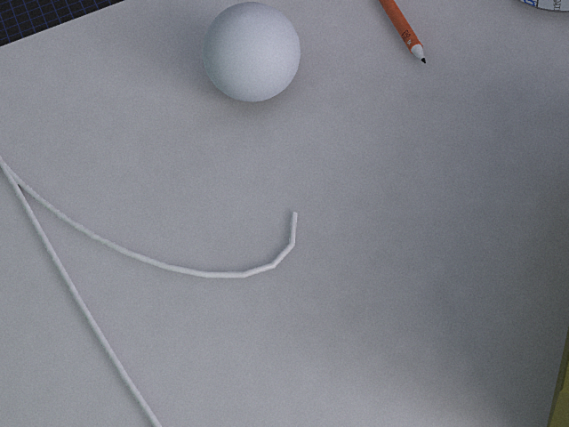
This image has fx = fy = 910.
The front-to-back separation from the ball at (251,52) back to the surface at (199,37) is 8.2 cm.
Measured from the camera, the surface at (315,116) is 52.9 cm away.
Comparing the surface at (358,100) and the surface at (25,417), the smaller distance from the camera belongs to the surface at (25,417).
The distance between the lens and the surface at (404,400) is 42.1 cm.
